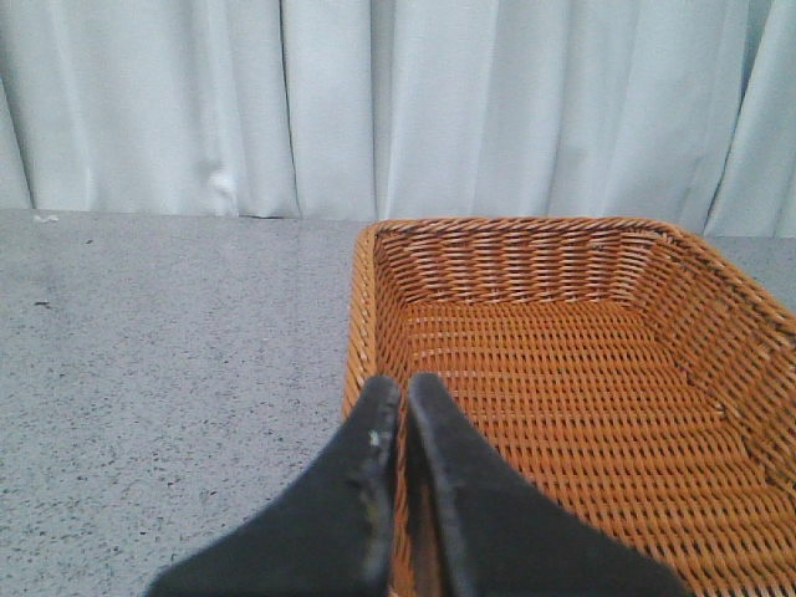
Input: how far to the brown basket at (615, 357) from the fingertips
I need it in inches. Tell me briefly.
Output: Estimated at 12.5 in.
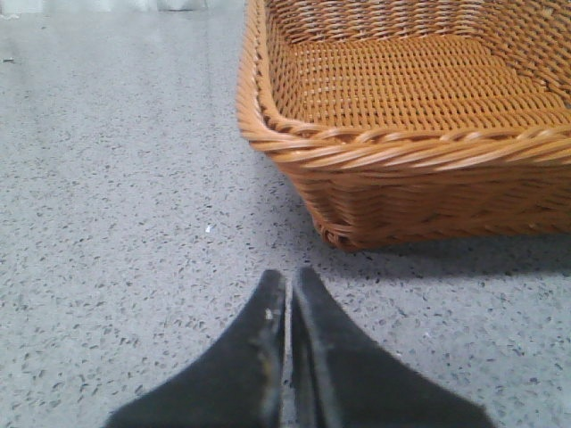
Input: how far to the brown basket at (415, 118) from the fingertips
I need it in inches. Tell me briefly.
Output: Estimated at 8.2 in.
